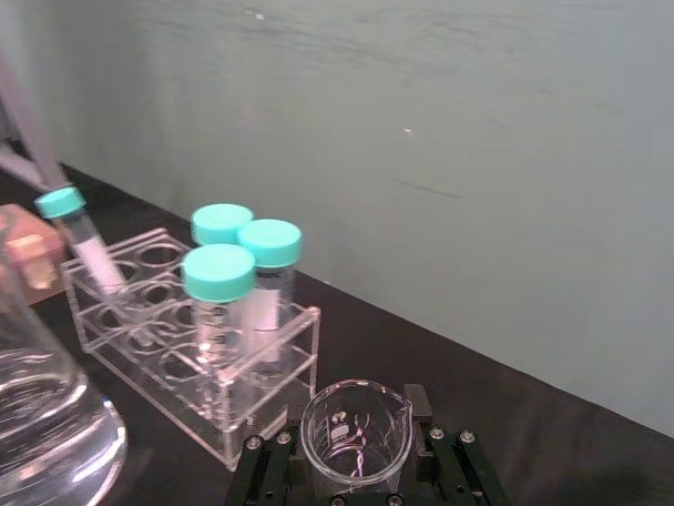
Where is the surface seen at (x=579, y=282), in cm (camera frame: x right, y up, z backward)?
(36.0, -4.4, -64.4)

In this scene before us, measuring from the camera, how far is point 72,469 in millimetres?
205

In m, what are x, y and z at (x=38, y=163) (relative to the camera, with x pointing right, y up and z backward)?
(-0.355, 0.106, -0.515)

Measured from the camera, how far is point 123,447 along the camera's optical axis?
0.243 m

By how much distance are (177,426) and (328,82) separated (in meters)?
0.627

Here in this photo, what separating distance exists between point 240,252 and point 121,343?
0.165m

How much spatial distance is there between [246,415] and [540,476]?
0.584ft

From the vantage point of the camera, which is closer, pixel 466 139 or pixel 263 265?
pixel 263 265

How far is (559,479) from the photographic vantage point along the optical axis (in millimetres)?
256

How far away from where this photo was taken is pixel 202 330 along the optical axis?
220 mm

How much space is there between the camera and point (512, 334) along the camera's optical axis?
0.748 metres

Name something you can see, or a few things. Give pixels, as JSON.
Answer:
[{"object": "small glass beaker", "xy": [357, 428]}]

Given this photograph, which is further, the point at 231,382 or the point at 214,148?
the point at 214,148

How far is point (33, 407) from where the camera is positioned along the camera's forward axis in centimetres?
19.2

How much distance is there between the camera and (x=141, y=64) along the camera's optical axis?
1005 millimetres

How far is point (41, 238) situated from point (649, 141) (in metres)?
0.653

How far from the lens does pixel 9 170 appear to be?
0.569 m

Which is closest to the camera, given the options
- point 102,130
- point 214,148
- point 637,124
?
point 637,124
